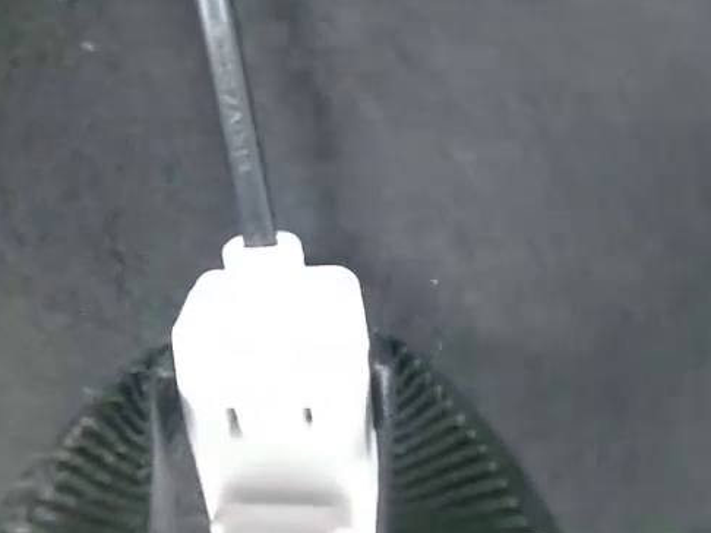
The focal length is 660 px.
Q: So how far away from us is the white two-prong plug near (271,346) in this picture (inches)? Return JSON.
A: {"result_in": 4.4}
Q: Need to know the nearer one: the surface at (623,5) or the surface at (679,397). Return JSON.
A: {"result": "surface at (623,5)"}
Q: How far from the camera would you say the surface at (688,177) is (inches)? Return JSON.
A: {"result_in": 5.1}
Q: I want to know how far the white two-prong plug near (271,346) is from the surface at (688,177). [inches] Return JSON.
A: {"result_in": 3.3}
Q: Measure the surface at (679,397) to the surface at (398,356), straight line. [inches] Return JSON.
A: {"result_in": 2.9}
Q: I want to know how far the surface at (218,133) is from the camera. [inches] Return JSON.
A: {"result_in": 5.2}
